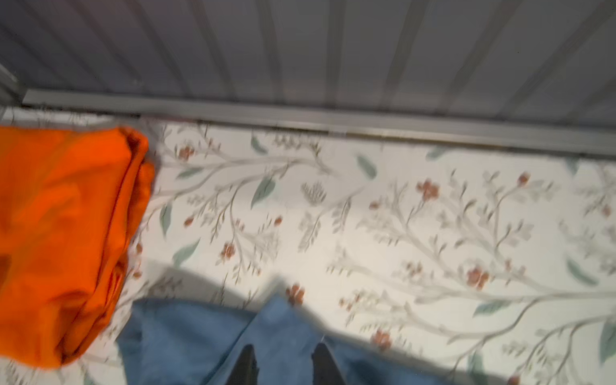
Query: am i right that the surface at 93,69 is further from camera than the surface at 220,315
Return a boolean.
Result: True
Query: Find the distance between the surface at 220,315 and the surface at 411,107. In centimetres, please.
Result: 26.3 cm.
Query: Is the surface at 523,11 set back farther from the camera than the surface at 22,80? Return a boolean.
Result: False
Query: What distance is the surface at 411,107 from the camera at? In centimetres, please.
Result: 29.5 cm.
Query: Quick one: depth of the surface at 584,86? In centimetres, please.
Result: 25.0 cm.
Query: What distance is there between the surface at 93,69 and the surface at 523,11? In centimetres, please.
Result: 40.7 cm.
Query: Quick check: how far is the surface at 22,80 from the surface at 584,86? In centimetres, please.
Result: 61.4 cm.
